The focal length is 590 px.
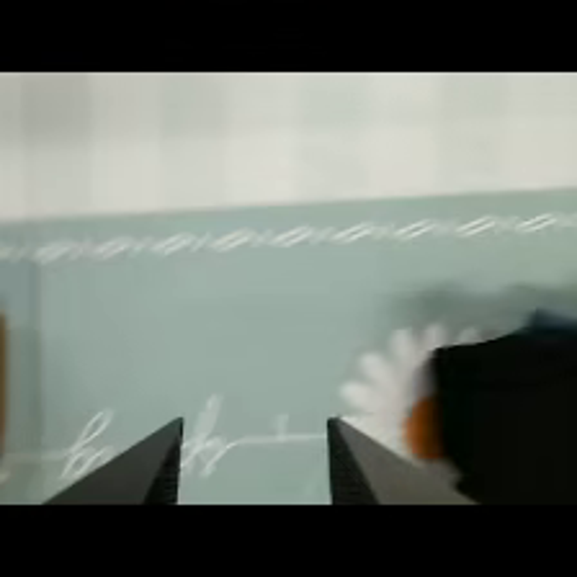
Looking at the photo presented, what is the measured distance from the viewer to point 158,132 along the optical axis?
0.349 m

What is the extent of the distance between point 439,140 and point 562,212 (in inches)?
3.30

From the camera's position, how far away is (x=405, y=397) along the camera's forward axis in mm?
350

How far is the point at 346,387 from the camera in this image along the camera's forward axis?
1.150ft

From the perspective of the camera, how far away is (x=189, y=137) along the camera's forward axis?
349 mm

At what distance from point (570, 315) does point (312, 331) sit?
0.497 ft

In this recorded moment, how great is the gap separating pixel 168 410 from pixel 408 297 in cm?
15.8

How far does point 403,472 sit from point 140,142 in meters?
0.268

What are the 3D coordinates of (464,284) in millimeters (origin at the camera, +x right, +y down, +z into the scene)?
(126, -21, 348)

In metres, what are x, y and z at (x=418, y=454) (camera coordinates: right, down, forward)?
(0.100, 0.079, 0.351)

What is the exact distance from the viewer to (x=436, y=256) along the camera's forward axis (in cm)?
34.8

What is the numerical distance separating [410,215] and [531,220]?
71mm

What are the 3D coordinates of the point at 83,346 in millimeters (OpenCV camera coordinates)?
(-100, 15, 355)

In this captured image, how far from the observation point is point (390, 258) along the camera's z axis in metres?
0.348

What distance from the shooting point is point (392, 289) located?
1.143 feet

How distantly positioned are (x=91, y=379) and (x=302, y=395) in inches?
5.01

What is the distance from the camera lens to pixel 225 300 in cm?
35.1

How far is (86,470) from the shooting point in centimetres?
35.7
